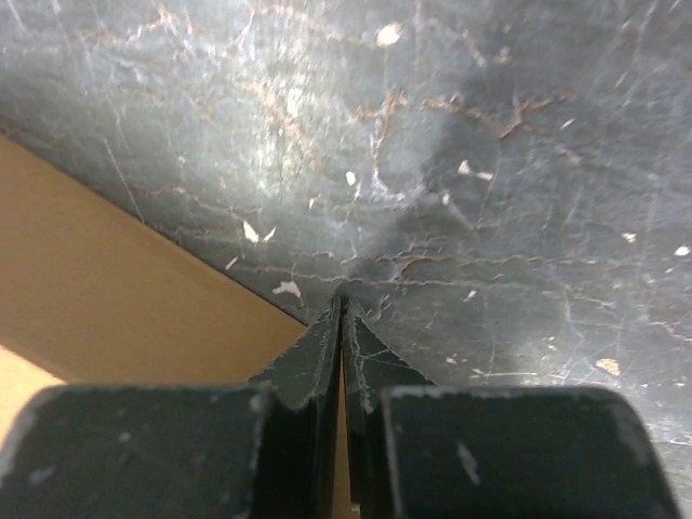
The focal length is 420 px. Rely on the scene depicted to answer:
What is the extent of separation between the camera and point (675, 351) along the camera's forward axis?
0.128 metres

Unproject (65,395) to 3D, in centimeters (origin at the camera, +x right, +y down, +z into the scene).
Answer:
(-2.3, 1.1, 3.4)

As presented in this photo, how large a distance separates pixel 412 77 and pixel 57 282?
4.30 inches

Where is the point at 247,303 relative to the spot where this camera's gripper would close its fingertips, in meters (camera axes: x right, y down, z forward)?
(-0.034, -0.001, 0.004)

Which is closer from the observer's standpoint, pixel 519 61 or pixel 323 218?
pixel 519 61

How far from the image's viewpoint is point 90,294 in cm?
11.9

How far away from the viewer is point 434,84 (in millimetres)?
101

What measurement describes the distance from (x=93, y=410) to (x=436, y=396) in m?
0.027

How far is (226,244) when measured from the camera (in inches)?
5.85

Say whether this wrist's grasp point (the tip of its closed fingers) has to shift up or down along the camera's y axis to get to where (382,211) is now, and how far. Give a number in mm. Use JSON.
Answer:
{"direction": "up", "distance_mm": 31}

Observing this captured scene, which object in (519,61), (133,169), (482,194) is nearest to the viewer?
(519,61)

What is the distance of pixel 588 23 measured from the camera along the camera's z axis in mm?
86

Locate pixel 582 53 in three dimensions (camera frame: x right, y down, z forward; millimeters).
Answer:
(51, -44, 90)

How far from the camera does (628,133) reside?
96 mm

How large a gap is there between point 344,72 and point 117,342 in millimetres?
92

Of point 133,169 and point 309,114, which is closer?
point 309,114

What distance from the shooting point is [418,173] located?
11.5 cm

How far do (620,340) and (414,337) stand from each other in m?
0.065

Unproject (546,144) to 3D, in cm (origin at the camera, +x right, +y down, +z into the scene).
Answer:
(4.9, -2.8, 10.2)

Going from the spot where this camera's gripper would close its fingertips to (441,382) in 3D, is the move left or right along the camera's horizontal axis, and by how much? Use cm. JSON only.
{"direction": "right", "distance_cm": 3.9}

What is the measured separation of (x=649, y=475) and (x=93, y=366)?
114mm

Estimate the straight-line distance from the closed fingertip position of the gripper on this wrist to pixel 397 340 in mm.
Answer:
25

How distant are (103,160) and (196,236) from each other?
3.9cm

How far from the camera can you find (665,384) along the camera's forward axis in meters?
0.136

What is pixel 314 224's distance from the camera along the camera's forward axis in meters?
0.134

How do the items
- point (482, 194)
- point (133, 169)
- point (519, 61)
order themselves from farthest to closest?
1. point (133, 169)
2. point (482, 194)
3. point (519, 61)

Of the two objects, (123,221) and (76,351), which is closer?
(76,351)
